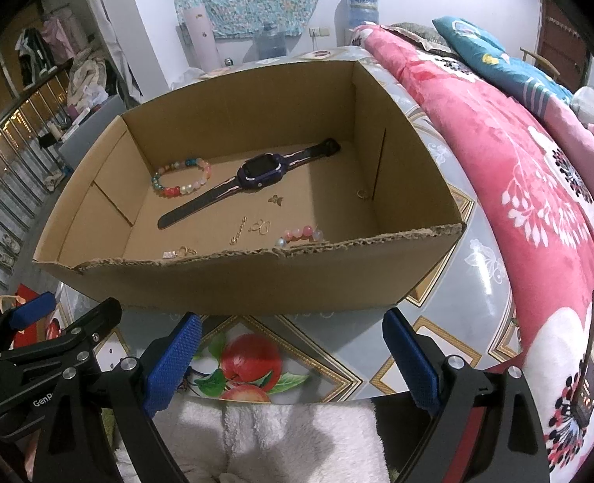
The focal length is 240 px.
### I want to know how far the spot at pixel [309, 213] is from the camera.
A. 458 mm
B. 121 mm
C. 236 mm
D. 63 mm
C

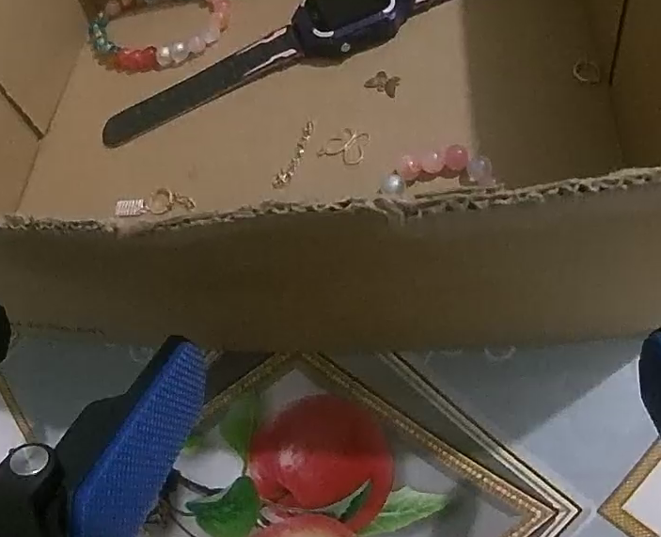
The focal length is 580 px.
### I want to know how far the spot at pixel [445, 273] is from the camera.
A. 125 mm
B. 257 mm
A

